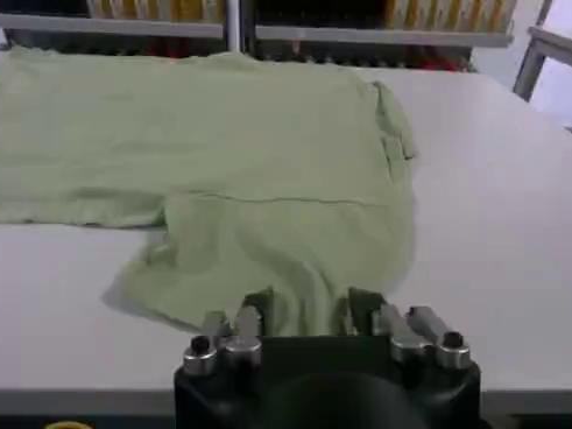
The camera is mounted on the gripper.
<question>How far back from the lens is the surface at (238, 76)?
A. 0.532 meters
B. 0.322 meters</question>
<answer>A.</answer>
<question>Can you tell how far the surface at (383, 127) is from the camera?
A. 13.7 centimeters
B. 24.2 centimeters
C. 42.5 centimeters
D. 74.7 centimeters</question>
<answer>C.</answer>
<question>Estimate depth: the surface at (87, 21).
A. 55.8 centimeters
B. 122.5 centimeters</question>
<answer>B.</answer>
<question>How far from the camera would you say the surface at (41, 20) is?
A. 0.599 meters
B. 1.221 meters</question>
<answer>B.</answer>
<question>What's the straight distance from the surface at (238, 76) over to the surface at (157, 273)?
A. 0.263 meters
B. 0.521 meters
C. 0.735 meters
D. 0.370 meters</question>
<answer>D.</answer>
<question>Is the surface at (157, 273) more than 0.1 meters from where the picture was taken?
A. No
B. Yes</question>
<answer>B.</answer>
